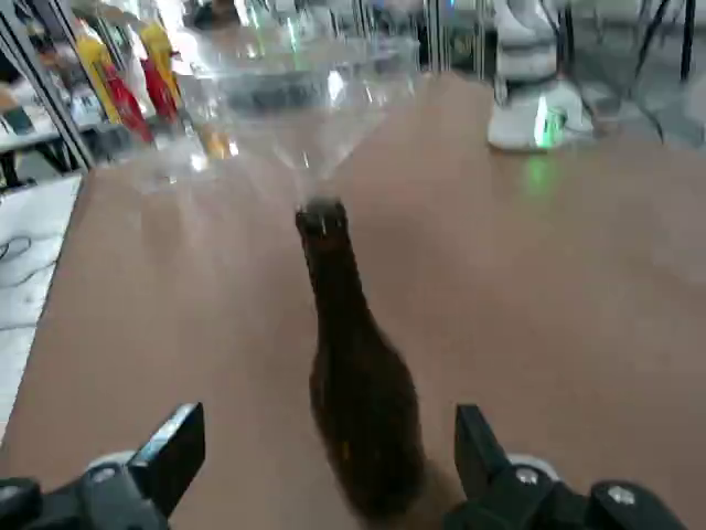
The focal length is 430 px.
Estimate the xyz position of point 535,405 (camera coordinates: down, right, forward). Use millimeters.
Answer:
(138, 186, 437)

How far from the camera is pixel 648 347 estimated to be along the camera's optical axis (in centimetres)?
47.0

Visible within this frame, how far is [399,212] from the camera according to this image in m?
0.770

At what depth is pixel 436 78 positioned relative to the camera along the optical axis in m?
1.385

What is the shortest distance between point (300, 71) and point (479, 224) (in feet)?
1.826

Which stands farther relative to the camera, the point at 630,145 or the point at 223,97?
the point at 630,145

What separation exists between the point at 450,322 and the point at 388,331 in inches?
3.12

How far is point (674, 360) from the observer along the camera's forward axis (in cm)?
45.3

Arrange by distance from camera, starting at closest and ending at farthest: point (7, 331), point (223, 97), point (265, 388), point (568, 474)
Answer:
point (223, 97)
point (568, 474)
point (265, 388)
point (7, 331)

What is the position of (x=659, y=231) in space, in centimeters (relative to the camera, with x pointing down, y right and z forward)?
(-5.8, 44.4, 61.9)

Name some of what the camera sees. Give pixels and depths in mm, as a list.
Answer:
- bottle (359, 387): 292 mm

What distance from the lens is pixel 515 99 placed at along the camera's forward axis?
85.1cm

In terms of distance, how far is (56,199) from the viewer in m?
1.082

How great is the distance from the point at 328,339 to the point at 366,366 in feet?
0.106

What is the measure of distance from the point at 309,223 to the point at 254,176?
81.9 centimetres

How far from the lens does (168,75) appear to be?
1.016 m

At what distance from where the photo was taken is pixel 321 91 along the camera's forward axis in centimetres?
19.8

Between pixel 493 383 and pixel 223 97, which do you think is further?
pixel 493 383
